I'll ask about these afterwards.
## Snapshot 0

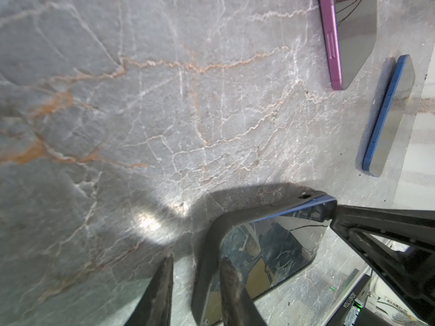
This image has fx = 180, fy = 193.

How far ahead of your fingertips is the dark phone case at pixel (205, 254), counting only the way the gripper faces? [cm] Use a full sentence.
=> The approach depth from the fingertips to the dark phone case at pixel (205, 254) is about 1.0 cm.
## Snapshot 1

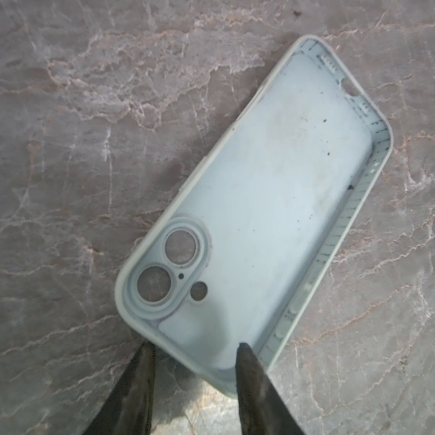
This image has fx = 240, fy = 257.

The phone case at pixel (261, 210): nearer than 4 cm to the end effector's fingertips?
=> no
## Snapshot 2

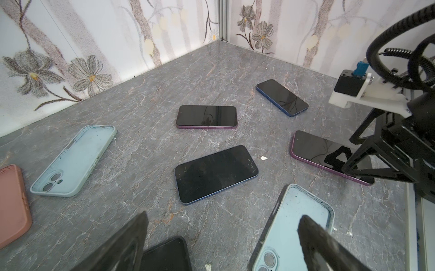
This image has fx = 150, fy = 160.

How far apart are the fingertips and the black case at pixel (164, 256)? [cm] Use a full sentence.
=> From the end effector fingertips to the black case at pixel (164, 256) it is 17.2 cm.
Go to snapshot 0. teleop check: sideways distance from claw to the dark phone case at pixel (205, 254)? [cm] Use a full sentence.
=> The left/right displacement of the dark phone case at pixel (205, 254) relative to the tool tip is 0.7 cm right.
